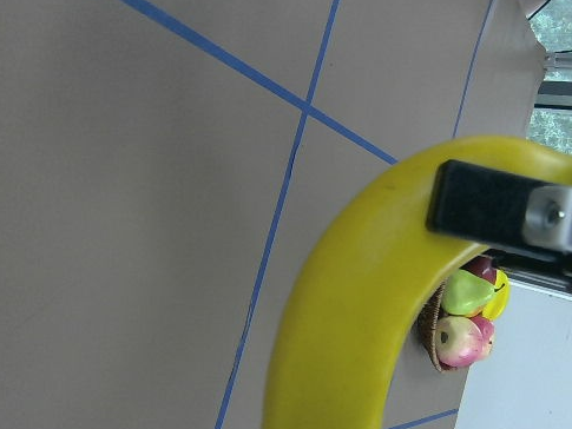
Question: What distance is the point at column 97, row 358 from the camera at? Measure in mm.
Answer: The camera sees the point at column 97, row 358 at a depth of 424 mm.

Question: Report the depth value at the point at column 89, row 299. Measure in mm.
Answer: The z-distance from the camera to the point at column 89, row 299 is 407 mm.

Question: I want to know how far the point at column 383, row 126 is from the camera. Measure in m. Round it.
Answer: The camera sees the point at column 383, row 126 at a depth of 0.71 m.

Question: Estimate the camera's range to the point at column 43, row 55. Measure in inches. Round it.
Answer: In camera coordinates, the point at column 43, row 55 has a depth of 13 in.

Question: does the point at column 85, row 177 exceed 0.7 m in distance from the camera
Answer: no

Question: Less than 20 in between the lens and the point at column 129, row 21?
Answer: yes

